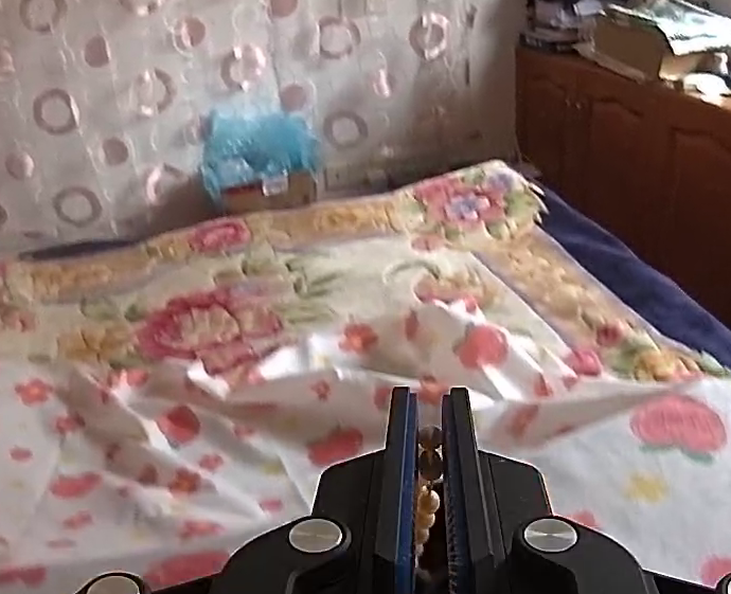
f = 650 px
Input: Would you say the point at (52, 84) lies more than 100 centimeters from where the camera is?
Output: Yes.
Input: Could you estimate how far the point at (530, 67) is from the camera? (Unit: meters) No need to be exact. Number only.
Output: 2.18
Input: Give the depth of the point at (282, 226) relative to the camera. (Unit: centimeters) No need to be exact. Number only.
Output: 144
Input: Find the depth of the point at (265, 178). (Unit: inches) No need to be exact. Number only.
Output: 78
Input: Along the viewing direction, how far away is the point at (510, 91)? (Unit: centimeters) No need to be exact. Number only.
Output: 229
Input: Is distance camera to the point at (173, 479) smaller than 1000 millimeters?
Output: Yes.
